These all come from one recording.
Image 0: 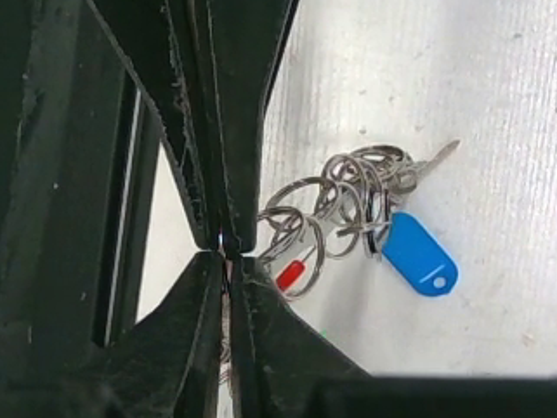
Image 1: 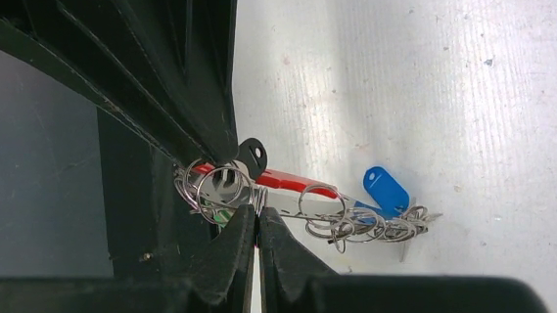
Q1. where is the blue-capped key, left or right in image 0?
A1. Right.

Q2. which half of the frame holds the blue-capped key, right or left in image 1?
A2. Right.

